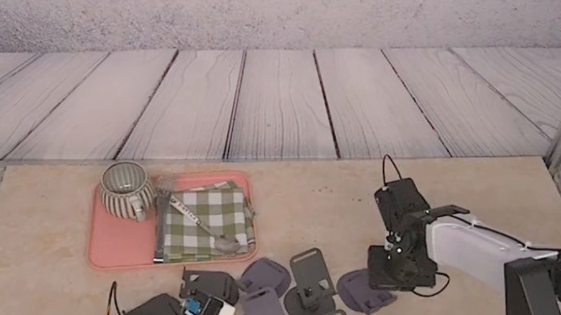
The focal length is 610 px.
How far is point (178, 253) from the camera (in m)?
1.07
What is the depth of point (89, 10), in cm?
102.3
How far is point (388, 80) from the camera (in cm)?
113.7
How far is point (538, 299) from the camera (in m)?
0.57
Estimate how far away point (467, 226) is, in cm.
72.4
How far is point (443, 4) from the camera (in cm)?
101.7
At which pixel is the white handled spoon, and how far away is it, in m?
(230, 244), 1.078 m
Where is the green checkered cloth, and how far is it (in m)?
(224, 209), 1.144 m
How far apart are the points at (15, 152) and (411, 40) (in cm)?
81.1
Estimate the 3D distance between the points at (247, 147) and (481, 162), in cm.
48.5
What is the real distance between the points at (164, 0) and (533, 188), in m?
0.80
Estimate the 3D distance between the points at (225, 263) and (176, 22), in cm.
42.7
